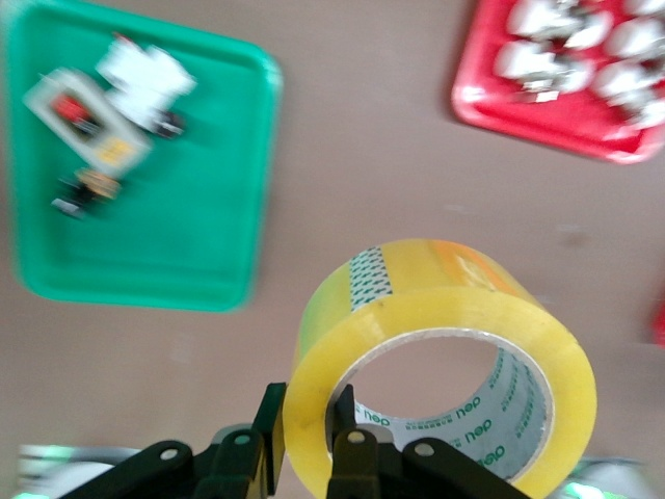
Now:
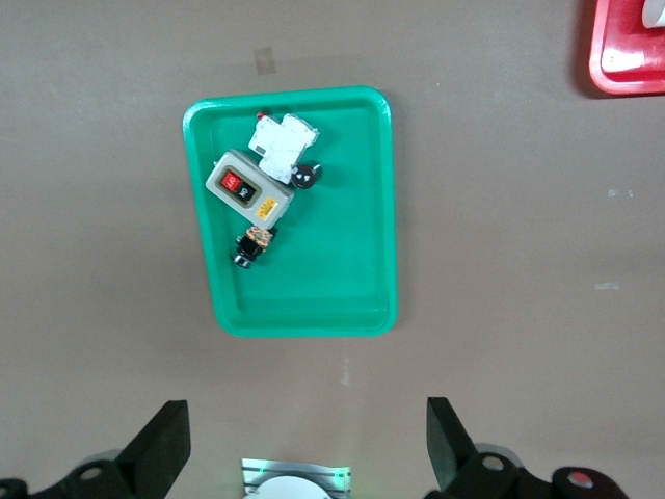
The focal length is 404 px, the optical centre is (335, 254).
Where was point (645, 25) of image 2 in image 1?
[494, 73]
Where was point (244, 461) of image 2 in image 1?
[34, 448]
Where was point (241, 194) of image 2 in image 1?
[82, 128]
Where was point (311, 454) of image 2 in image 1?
[125, 436]
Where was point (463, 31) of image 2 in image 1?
[360, 22]
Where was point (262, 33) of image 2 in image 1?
out of view
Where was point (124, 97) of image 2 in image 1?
out of view
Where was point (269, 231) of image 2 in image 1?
[117, 181]
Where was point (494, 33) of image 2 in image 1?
[386, 35]
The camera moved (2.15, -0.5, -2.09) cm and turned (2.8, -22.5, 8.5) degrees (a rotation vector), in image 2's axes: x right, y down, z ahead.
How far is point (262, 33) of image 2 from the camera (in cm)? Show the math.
Match in image 1: out of view, so can't triangulate
Depth ≈ 49.0 cm
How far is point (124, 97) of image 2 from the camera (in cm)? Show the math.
Match in image 1: out of view, so can't triangulate
Depth ≈ 53.3 cm
